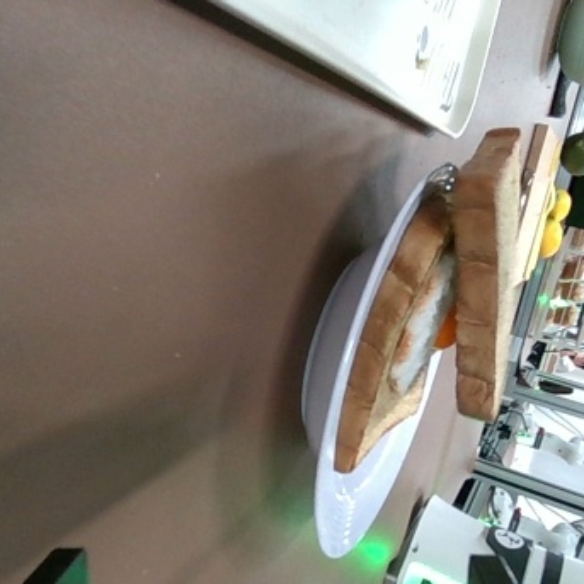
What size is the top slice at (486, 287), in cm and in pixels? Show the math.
Real size: about 14.5 cm
Edges: (486, 133), (486, 421)
Size in the image = 421 - 133 = 288 px
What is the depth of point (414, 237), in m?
0.304
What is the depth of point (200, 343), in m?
0.222
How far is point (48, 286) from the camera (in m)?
0.151
